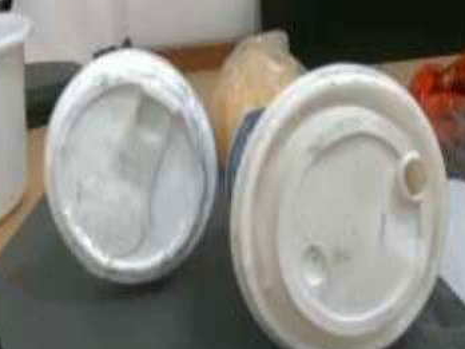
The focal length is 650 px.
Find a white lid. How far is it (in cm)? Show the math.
Pixel: (337, 218)
Edges: (230, 213), (446, 213)
Size in pixels = 446 - 230 = 216 px
Real size ≈ 8.5 cm
Distance = focal length * real size / size in pixels = 650 * 8.5 / 216 = 25.6 cm
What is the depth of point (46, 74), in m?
0.685
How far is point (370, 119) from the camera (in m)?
0.239
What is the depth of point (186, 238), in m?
0.327
